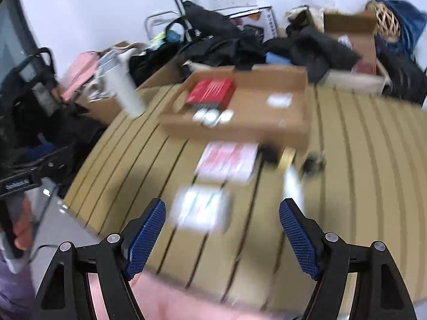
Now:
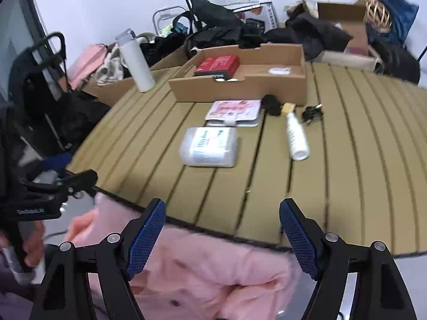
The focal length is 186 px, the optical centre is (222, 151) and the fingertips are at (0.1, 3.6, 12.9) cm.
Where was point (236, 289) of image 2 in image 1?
out of view
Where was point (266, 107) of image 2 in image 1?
[263, 157]
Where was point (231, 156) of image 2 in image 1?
[222, 221]
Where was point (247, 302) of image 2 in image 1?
out of view
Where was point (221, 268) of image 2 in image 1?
out of view
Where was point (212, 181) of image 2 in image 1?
[204, 245]
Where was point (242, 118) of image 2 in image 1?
[235, 175]
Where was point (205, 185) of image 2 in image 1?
[197, 248]
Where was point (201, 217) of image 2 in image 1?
[195, 278]
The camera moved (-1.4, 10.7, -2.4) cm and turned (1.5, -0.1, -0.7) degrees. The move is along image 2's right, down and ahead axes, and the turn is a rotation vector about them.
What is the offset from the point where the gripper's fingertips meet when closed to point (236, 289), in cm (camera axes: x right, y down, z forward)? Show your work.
Same point in image 1: out of view, so can't triangulate
Depth by eye ~ 17.9 cm
Right of the camera ~ 1.7 cm
Down from the camera ~ 16.8 cm
From the fingertips = (right, down, depth) - fingertips = (1.7, 16.8, 17.9) - (0.1, 3.6, 12.9) = (1.6, 13.2, 5.0) cm
Between the fingers? no
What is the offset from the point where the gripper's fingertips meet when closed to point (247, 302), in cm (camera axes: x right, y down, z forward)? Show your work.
Same point in image 1: out of view, so can't triangulate
Depth by eye ~ 16.3 cm
Right of the camera ~ 2.9 cm
Down from the camera ~ 17.8 cm
From the fingertips = (right, down, depth) - fingertips = (2.9, 17.8, 16.3) - (0.1, 3.6, 12.9) = (2.8, 14.2, 3.4) cm
Between the fingers? no
